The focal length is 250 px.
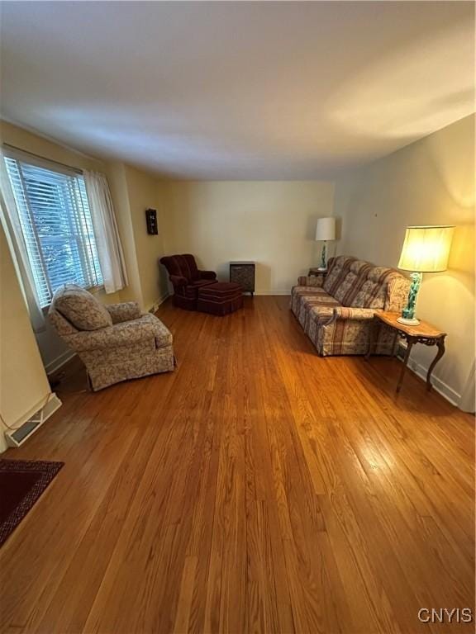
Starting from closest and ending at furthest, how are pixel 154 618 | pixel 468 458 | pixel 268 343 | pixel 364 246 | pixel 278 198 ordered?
pixel 154 618
pixel 468 458
pixel 268 343
pixel 364 246
pixel 278 198

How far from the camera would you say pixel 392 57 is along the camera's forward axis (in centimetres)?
133

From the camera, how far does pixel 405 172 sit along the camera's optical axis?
2.90 metres

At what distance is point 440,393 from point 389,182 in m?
2.58

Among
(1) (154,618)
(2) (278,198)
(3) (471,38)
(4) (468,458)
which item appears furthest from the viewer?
(2) (278,198)

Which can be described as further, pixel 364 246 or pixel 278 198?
pixel 278 198

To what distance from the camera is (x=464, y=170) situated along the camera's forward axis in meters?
2.12

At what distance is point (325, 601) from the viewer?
1013 millimetres

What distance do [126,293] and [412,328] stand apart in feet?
12.8

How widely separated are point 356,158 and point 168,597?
4.40 meters

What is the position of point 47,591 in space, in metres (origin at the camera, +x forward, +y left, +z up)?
(1.04, 0.78, -1.13)

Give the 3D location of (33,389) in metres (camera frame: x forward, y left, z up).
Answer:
(1.95, 1.56, -0.55)

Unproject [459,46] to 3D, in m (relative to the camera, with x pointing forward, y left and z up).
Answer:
(1.26, -1.10, 1.34)

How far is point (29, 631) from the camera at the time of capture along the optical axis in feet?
3.07

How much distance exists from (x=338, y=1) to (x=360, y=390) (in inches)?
96.5

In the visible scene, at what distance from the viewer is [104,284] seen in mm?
3641

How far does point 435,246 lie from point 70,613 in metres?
3.10

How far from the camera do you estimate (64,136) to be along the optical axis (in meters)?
2.56

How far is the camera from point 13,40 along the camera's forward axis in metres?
1.22

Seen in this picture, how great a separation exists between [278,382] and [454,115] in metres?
2.67

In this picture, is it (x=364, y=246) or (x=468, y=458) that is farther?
(x=364, y=246)

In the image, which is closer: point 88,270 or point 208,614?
point 208,614

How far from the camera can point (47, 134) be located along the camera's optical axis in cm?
253
